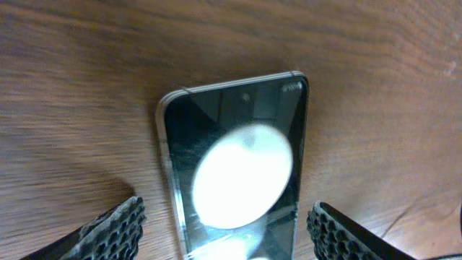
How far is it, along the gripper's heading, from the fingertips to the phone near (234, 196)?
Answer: about 1.9 cm
